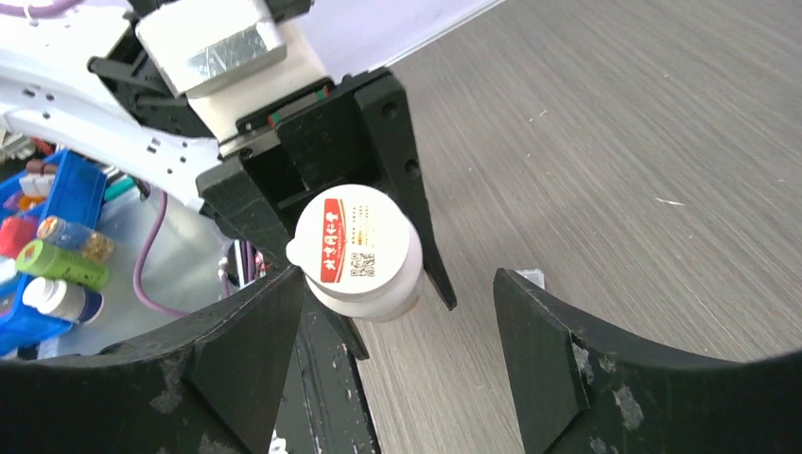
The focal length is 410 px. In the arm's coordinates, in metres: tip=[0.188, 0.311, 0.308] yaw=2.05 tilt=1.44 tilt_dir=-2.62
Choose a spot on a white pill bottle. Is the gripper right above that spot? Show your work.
White pill bottle: at (355, 250)
Going straight down, the gripper lands at: (394, 274)
Error right in the image ≈ -0.008 m
Error up in the image ≈ 0.002 m
Image right, in the arm's axes = (cos(yaw), sin(yaw)) = (cos(2.05), sin(2.05)) = (-0.461, 0.887)
Image up, in the arm's axes = (-sin(yaw), cos(yaw)) = (-0.887, -0.461)
Move = error right × image right + error up × image up = -0.008 × (-0.461, 0.887) + 0.002 × (-0.887, -0.461) = (0.002, -0.008) m
New position = tip + move = (0.188, 0.311) + (0.002, -0.008) = (0.190, 0.303) m
Length of the move = √(0.002² + (-0.008)²) = 0.008 m
Lined up (within 0.02 m)? 0.008 < 0.02, so yes
